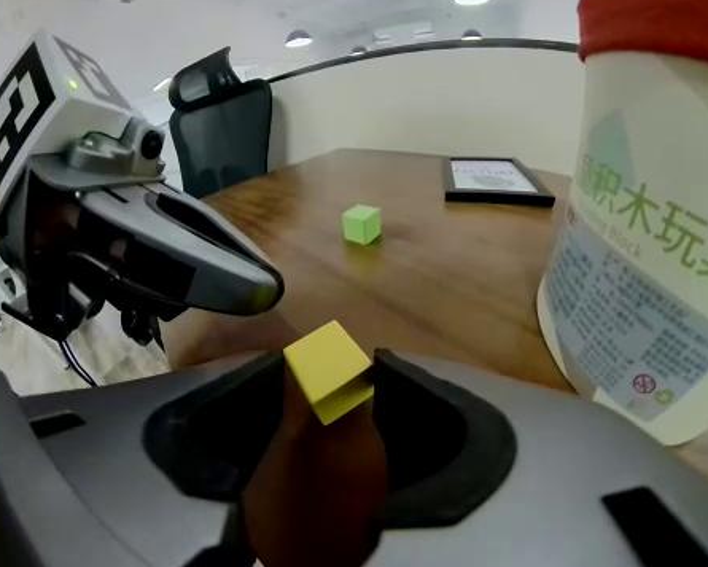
Question: Is point (358, 354) or is the flat black-framed tablet at (500, 177) the farther one from the camera?
Answer: The flat black-framed tablet at (500, 177)

Question: Is the yellow block at (326, 368) or is the green block at (361, 225) the farther one from the camera?
Answer: The green block

Question: Is the dark office chair at (221, 123) or is point (191, 26) the farther one from the camera?
Answer: Point (191, 26)

